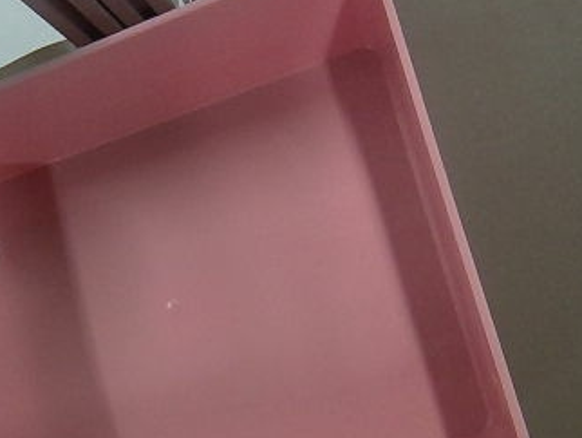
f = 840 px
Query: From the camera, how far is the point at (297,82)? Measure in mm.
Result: 488 millimetres
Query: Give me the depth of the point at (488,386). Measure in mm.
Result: 403 millimetres
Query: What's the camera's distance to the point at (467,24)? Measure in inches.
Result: 18.8 inches
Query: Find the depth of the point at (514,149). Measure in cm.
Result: 46.1 centimetres
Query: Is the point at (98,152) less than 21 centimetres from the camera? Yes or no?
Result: No
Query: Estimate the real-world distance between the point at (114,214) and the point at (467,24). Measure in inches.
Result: 8.9 inches
